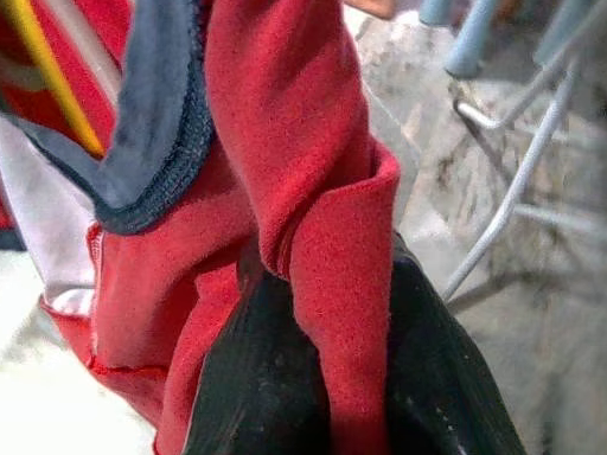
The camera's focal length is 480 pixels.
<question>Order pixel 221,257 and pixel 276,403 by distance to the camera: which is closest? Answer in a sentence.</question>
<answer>Pixel 276,403 is nearer the lens.</answer>
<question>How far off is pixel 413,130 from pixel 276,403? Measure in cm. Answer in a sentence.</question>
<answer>My estimate is 112.0 cm.</answer>
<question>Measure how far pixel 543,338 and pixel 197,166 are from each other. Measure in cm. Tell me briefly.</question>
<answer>approx 91.2 cm</answer>
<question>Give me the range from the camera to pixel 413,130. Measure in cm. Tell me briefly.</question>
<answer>Depth: 111.6 cm.</answer>
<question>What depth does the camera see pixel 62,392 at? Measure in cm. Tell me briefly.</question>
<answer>Estimated at 77.5 cm.</answer>
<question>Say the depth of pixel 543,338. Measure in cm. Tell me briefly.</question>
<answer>Close to 86.3 cm.</answer>
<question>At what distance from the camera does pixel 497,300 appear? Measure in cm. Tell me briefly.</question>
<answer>Approximately 89.2 cm.</answer>
